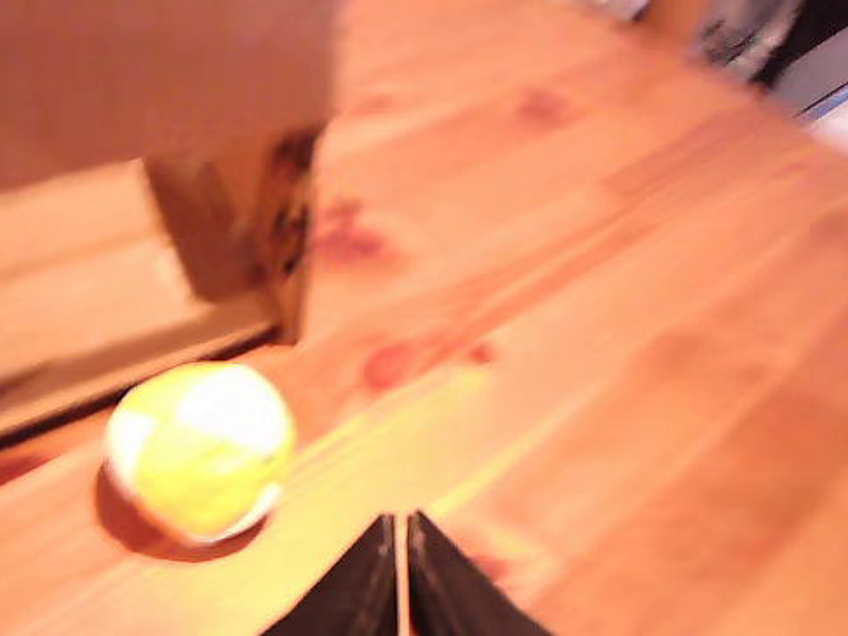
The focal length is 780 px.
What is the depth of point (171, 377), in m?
0.236
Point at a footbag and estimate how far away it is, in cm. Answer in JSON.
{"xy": [202, 452], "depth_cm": 22.1}
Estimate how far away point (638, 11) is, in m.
0.605
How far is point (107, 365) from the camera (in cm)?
28.6
